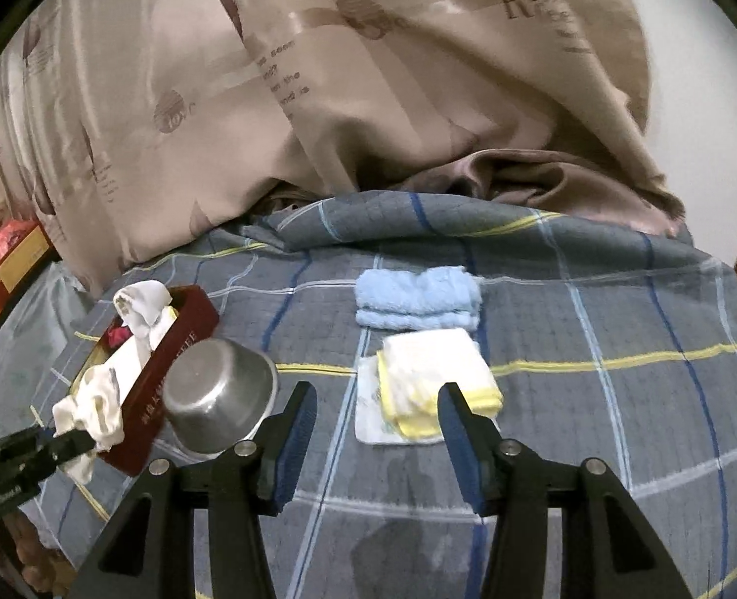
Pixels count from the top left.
### Which is the more distant of the surface at (269,453) and the surface at (446,229)?
The surface at (446,229)

### Checking: how far is the surface at (394,360) from my camera right now, in cm? Round it.
About 20 cm

### How far does the surface at (468,454) lie from the point of view of this shot, in cm? Round it.
About 7 cm

### distance camera the surface at (438,439)
(Unit: cm) Round it.
About 18 cm

